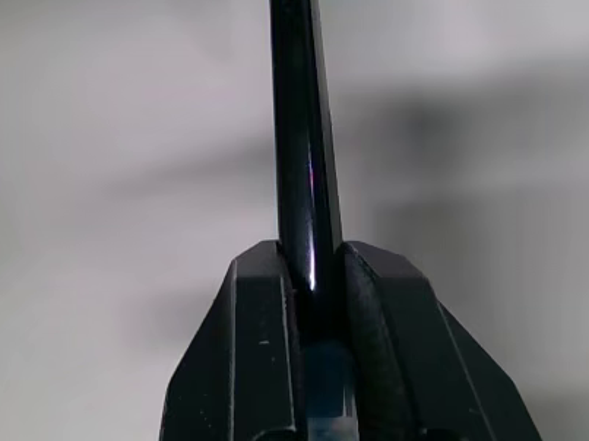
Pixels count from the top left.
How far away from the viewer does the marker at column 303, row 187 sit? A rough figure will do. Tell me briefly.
The marker at column 303, row 187 has a depth from the camera of 10 centimetres.
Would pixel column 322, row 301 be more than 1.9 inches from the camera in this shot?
yes
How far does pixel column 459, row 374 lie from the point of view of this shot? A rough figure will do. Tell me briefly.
From the viewpoint of this photo, pixel column 459, row 374 is 7 centimetres away.
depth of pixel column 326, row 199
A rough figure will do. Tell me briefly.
Measured from the camera, pixel column 326, row 199 is 10 centimetres away.
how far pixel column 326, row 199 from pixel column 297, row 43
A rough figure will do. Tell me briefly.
The estimated distance from pixel column 297, row 43 to pixel column 326, row 199 is 3 centimetres.
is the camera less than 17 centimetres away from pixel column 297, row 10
yes
